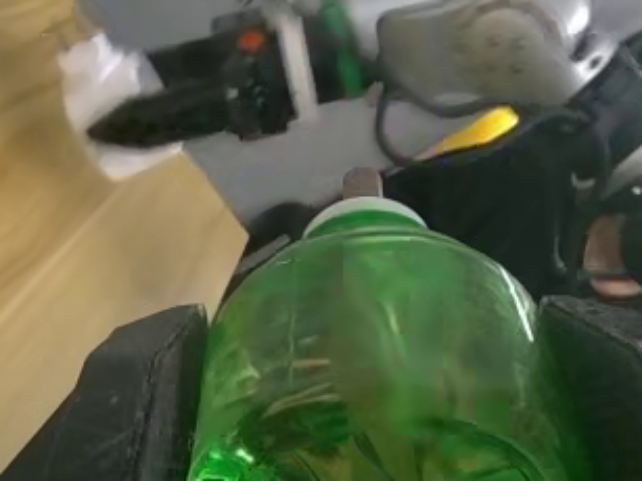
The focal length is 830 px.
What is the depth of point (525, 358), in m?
0.085
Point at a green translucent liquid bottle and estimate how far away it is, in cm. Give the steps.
Location: (385, 477)
Edges: (204, 391), (578, 447)
Size in the image = sqrt((578 - 204)^2 + (447 - 391)^2) = 378 px
Physical size: about 3.9 cm
Distance from the camera = focal length * physical size / size in the image = 830 * 3.9 / 378 = 8.6 cm
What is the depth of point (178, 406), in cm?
8.5
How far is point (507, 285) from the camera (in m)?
0.095
